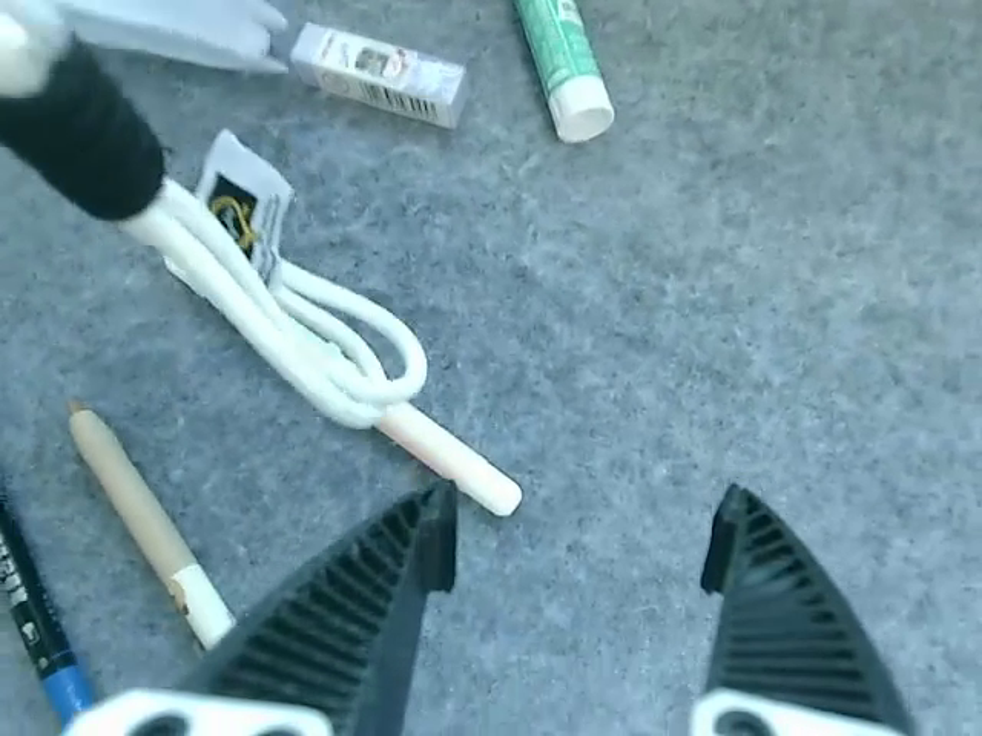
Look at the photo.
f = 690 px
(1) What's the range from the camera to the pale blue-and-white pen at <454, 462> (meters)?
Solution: Approx. 0.208 m.
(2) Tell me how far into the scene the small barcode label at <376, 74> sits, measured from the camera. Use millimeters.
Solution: Approx. 234 mm.
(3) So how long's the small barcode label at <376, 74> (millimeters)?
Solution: Approx. 62 mm.
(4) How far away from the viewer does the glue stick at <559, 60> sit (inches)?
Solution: Approx. 9.1 in.
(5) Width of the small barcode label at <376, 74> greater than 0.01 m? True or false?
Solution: True.
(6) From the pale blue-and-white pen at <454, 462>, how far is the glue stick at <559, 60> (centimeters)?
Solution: Approx. 13.6 cm.
